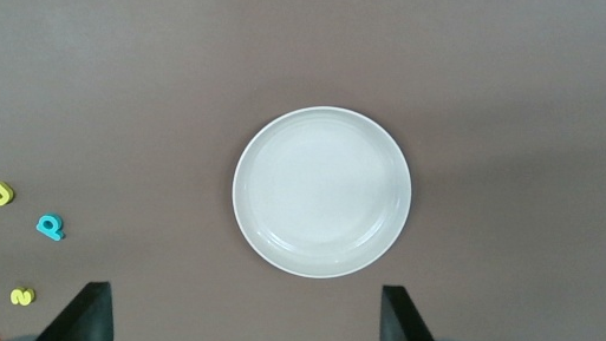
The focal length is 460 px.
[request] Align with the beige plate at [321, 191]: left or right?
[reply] right
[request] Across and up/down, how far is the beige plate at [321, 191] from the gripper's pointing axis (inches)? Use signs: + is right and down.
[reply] 2.4, 2.1
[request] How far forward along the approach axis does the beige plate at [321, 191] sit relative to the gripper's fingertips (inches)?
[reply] 14.2
